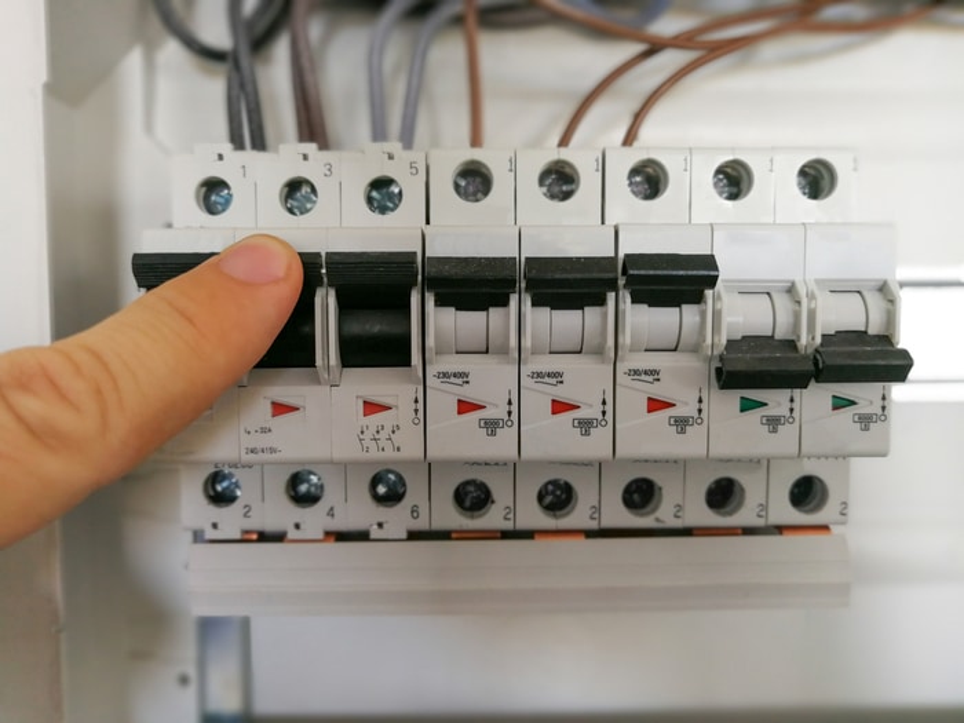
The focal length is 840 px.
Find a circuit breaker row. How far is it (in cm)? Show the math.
Location: (565, 346)
Edges: (146, 285), (895, 335)
Apparent size = √((895 - 146)² + (335 - 285)²) = 751 px
Physical size ≈ 14.2 cm
Depth = focal length · physical size / apparent size = 840 · 14.2 / 751 = 15.9 cm
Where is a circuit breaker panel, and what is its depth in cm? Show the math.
Location: (541, 343)
Edges: (145, 288), (894, 332)
Apparent size = √((894 - 145)² + (332 - 288)²) = 750 px
Physical size ≈ 14.3 cm
Depth = focal length · physical size / apparent size = 840 · 14.3 / 750 = 16.0 cm
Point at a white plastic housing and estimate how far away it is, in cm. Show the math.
Location: (663, 373)
Edges: (660, 456), (665, 225)
Apparent size = √((665 - 660)² + (456 - 225)²) = 231 px
Physical size ≈ 4.4 cm
Depth = focal length · physical size / apparent size = 840 · 4.4 / 231 = 16.0 cm
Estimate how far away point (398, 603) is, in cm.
17.4
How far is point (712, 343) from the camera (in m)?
0.156
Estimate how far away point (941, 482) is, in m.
0.201
